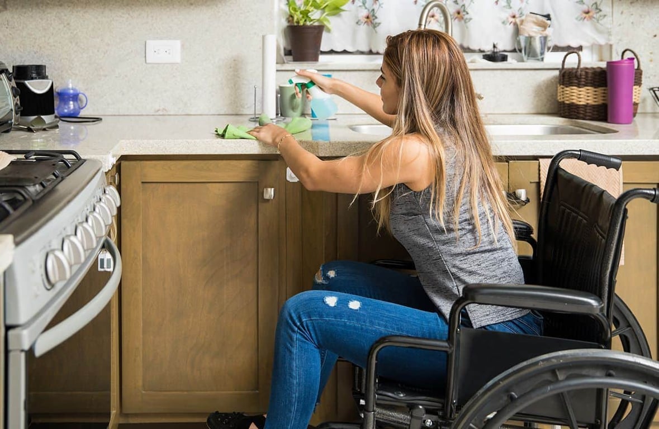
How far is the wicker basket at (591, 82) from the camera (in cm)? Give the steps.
Edge pixels: (557, 85), (642, 84)
Physical size ~ 27.3 cm
Size in pixels = sqrt((642 - 557)**2 + (85 - 84)**2) = 85 px
Focal length ~ 810 px
Distance = focal length * physical size / size in pixels = 810 * 27.3 / 85 = 260.2 cm
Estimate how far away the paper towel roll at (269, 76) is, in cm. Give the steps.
Edge pixels: (269, 34), (269, 117)
Physical size ~ 26.5 cm
Size in pixels = 117 - 34 = 83 px
Distance = focal length * physical size / size in pixels = 810 * 26.5 / 83 = 258.6 cm
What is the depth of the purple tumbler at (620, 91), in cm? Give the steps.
Edge pixels: (621, 59), (621, 124)
Physical size ~ 19.9 cm
Size in pixels = 124 - 59 = 65 px
Distance = focal length * physical size / size in pixels = 810 * 19.9 / 65 = 248.0 cm
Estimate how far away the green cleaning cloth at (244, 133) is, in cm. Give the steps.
Edge pixels: (215, 133), (311, 124)
Physical size ~ 26.5 cm
Size in pixels = sqrt((311 - 215)**2 + (133 - 124)**2) = 96 px
Distance = focal length * physical size / size in pixels = 810 * 26.5 / 96 = 223.6 cm
